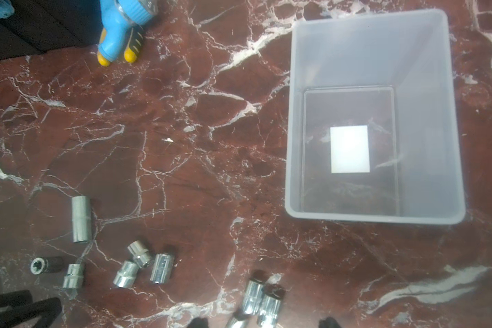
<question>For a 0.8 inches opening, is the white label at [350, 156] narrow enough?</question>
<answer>No</answer>
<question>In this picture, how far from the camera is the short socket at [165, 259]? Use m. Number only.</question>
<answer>0.227</answer>
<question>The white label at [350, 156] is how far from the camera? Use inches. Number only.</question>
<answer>9.0</answer>
